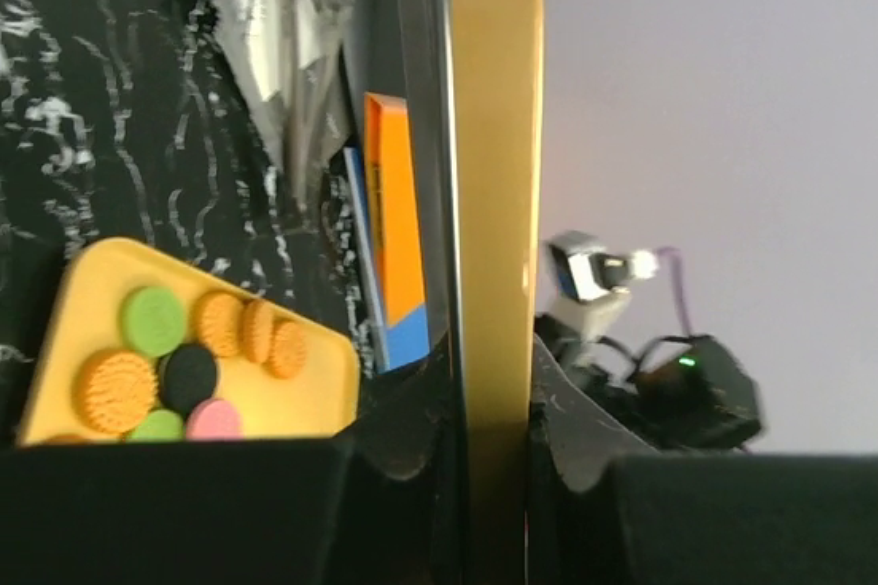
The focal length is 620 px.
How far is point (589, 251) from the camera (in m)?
0.396
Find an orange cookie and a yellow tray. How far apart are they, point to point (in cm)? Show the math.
Orange cookie: at (116, 383), depth ~ 35.5 cm
Yellow tray: at (315, 402), depth ~ 55.4 cm
Difference in the image plane ~ 8.0 cm
Depth difference = 55.4 - 35.5 = 19.9 cm
Total distance = sqrt(difference in the image plane**2 + depth difference**2) = sqrt(8.0**2 + 19.9**2) = 21.4 cm
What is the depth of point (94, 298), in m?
0.358
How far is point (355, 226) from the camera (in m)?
0.653
